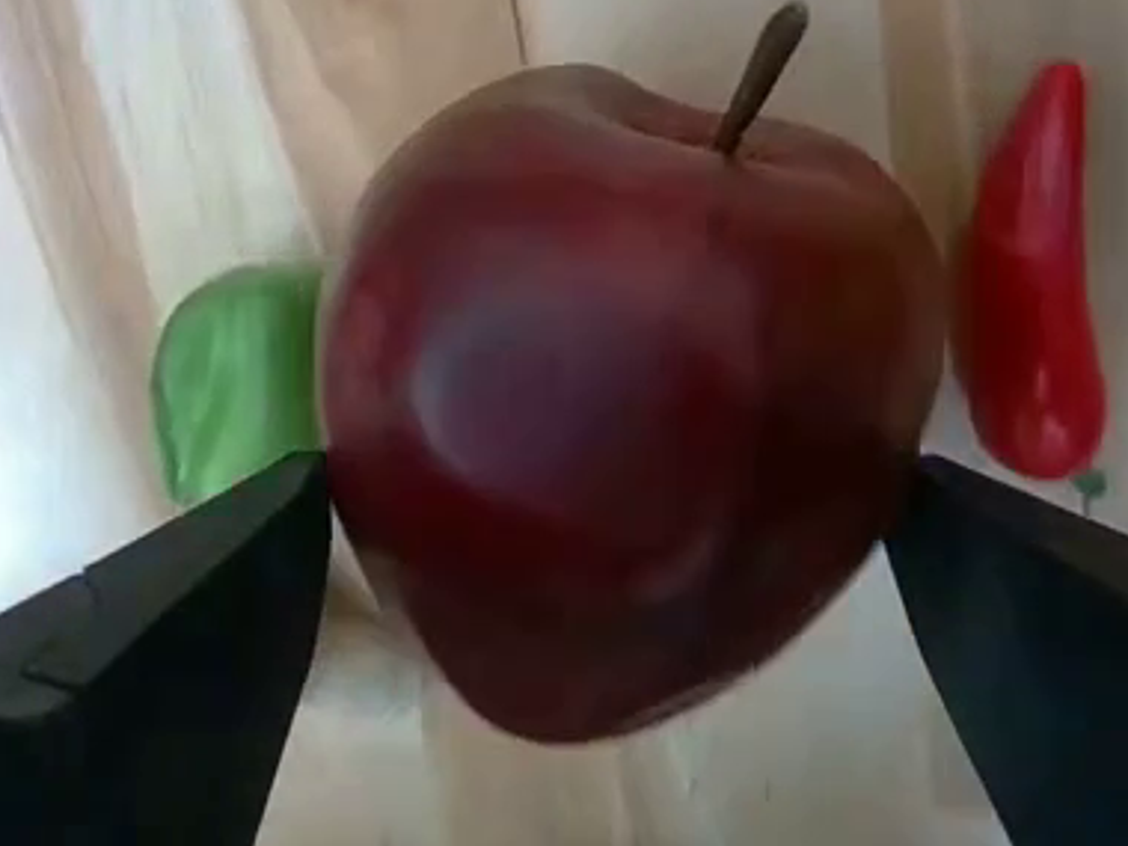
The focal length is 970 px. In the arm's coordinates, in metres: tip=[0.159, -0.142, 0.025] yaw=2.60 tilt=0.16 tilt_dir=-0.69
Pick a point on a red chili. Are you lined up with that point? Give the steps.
Red chili: at (1040, 289)
Spot straight below the gripper: (613, 491)
Gap right in the picture ≈ 0.051 m
Gap up in the picture ≈ 0.019 m
Picture right, in the arm's axes = (cos(yaw), sin(yaw)) = (cos(2.60), sin(2.60)) = (-0.857, 0.516)
Picture up, in the arm's axes = (-sin(yaw), cos(yaw)) = (-0.516, -0.857)
Move = gap right × picture right + gap up × picture up = 0.051 × (-0.857, 0.516) + 0.019 × (-0.516, -0.857) = (-0.054, 0.010) m
New position = tip + move = (0.159, -0.142) + (-0.054, 0.010) = (0.105, -0.132) m
Length of the move = √((-0.054)² + 0.010²) = 0.055 m
Lined up (within 0.02 m)? 0.055 ≥ 0.02, so no
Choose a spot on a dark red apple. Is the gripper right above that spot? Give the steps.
Dark red apple: at (624, 375)
Spot straight below the gripper: (613, 491)
Gap right in the picture ≈ 0.003 m
Gap up in the picture ≈ 0.025 m
Picture right, in the arm's axes = (cos(yaw), sin(yaw)) = (cos(2.60), sin(2.60)) = (-0.857, 0.516)
Picture up, in the arm's axes = (-sin(yaw), cos(yaw)) = (-0.516, -0.857)
Move = gap right × picture right + gap up × picture up = 0.003 × (-0.857, 0.516) + 0.025 × (-0.516, -0.857) = (-0.015, -0.020) m
New position = tip + move = (0.159, -0.142) + (-0.015, -0.020) = (0.144, -0.162) m
Length of the move = √((-0.015)² + (-0.020)²) = 0.025 m
Lined up (within 0.02 m)? 0.025 ≥ 0.02, so no
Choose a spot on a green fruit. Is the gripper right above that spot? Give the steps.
Green fruit: at (235, 375)
Spot straight below the gripper: (613, 491)
Gap right in the picture ≈ -0.052 m
Gap up in the picture ≈ 0.006 m
Picture right, in the arm's axes = (cos(yaw), sin(yaw)) = (cos(2.60), sin(2.60)) = (-0.857, 0.516)
Picture up, in the arm's axes = (-sin(yaw), cos(yaw)) = (-0.516, -0.857)
Move = gap right × picture right + gap up × picture up = -0.052 × (-0.857, 0.516) + 0.006 × (-0.516, -0.857) = (0.041, -0.032) m
New position = tip + move = (0.159, -0.142) + (0.041, -0.032) = (0.200, -0.174) m
Length of the move = √(0.041² + (-0.032)²) = 0.052 m
Lined up (within 0.02 m)? 0.052 ≥ 0.02, so no
